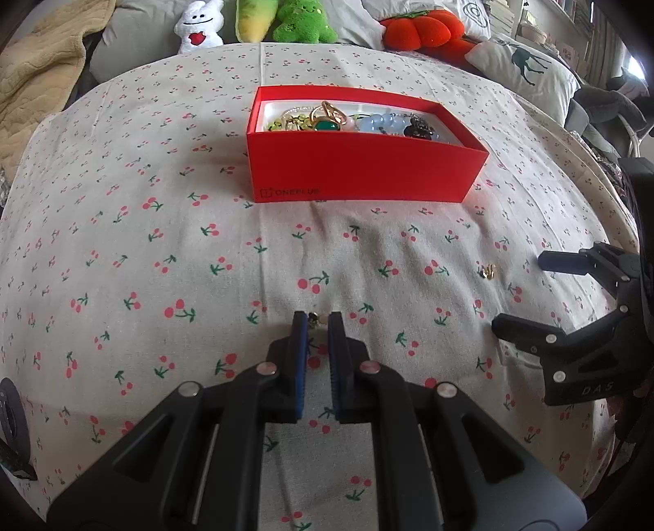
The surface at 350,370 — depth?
approximately 77 mm
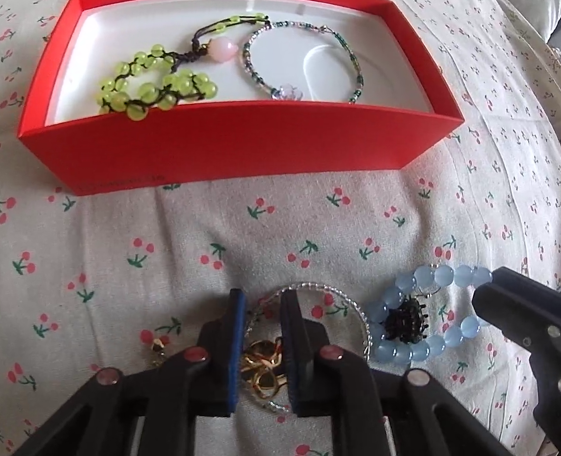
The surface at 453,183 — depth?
approximately 161 mm
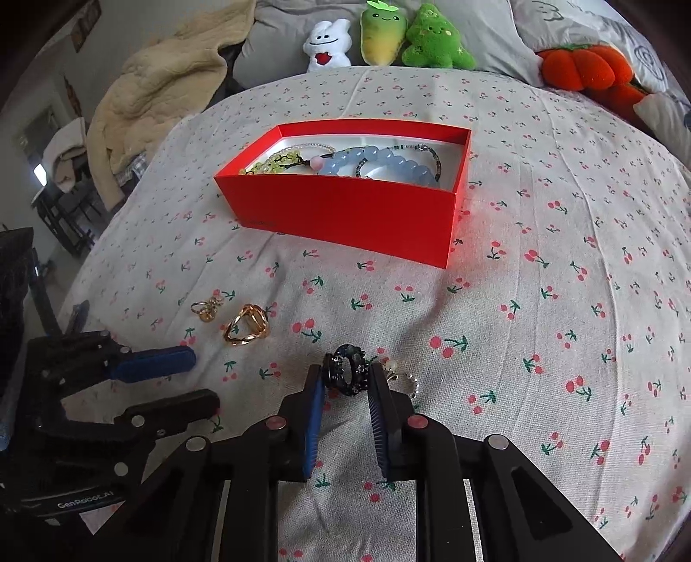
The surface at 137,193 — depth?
approximately 452 mm
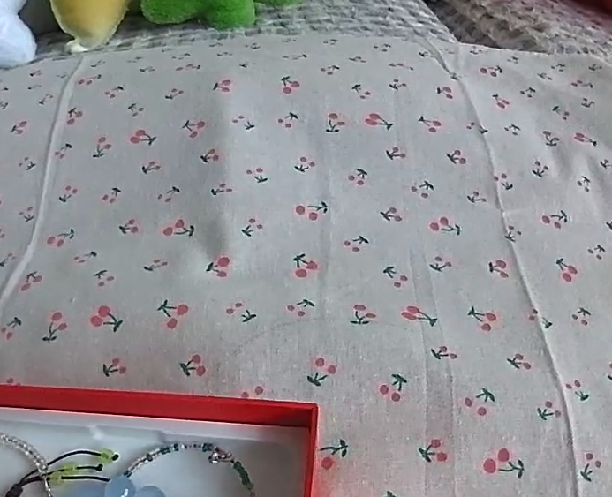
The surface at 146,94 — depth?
approximately 375 mm
